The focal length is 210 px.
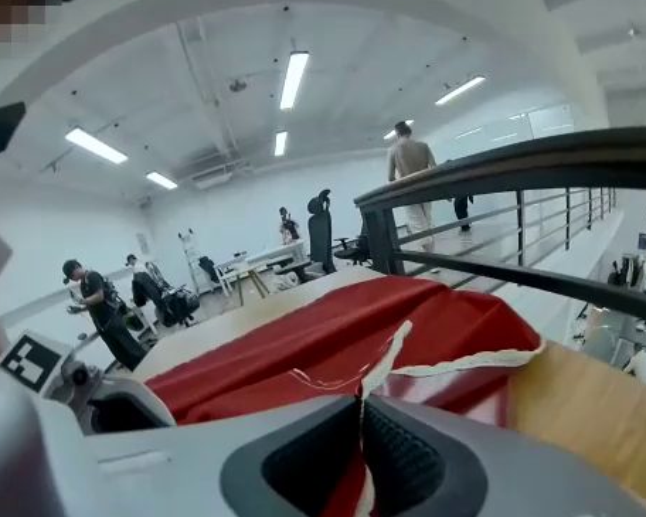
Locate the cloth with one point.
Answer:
[329, 323]

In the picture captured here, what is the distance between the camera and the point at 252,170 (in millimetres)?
5913

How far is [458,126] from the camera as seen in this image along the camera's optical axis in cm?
452.5

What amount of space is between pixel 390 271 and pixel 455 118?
6066 millimetres

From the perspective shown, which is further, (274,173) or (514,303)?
(274,173)

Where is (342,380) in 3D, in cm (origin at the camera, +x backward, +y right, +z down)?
(-26.6, 2.2, 16.8)

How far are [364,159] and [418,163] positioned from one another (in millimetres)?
4850

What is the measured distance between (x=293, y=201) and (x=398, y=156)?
432.6cm

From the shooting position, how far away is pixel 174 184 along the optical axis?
465.3 cm

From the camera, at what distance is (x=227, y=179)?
578.1 cm

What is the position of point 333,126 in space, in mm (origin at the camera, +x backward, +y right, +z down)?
(-5923, 202, -3849)

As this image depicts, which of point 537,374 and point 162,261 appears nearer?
point 537,374

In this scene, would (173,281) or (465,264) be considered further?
(173,281)

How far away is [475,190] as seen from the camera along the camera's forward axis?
0.364 metres

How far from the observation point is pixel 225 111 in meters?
3.867

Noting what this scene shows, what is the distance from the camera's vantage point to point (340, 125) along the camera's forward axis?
5.946 meters

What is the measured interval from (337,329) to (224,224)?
630.9 cm

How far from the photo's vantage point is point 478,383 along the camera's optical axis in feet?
0.556
